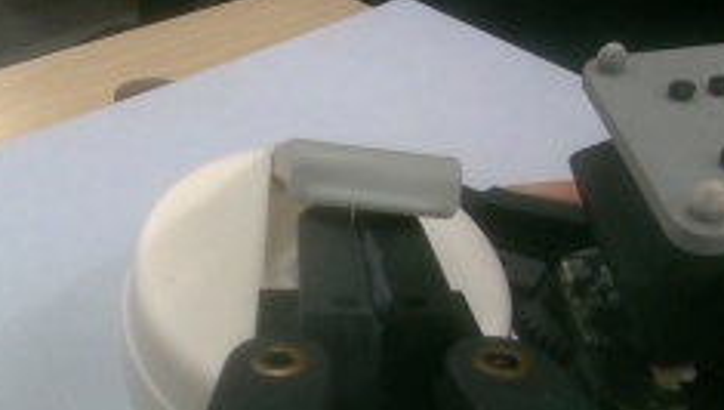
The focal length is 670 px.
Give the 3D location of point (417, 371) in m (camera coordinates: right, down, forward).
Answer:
(0.007, 0.021, 0.085)

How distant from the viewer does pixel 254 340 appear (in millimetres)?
76

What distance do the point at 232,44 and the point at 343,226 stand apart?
1.343ft

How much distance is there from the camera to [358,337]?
3.27 inches

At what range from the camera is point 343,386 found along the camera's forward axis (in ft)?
0.27

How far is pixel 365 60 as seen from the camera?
470 millimetres

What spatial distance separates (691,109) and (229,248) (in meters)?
0.09

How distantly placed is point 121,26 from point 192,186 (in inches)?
75.68

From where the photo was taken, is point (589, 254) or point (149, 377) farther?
point (589, 254)

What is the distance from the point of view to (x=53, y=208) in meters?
0.30

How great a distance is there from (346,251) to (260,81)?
33.7 cm

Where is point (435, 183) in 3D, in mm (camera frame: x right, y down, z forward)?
(11, -3, 104)

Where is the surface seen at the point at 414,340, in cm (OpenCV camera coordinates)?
(0.6, 1.7, 8.4)

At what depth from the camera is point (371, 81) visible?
0.45 meters

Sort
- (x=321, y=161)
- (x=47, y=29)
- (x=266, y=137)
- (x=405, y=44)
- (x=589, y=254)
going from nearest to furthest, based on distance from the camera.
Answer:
(x=321, y=161) → (x=589, y=254) → (x=266, y=137) → (x=405, y=44) → (x=47, y=29)

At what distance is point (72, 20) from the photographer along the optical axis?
1.85m

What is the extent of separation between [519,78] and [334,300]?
431 mm

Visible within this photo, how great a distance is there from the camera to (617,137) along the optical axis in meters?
0.12

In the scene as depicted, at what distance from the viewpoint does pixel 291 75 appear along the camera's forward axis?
43.3 centimetres

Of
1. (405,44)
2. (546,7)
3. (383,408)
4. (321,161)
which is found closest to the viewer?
(383,408)

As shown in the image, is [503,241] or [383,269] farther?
[503,241]

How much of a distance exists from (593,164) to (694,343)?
0.133 ft

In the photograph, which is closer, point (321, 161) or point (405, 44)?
point (321, 161)
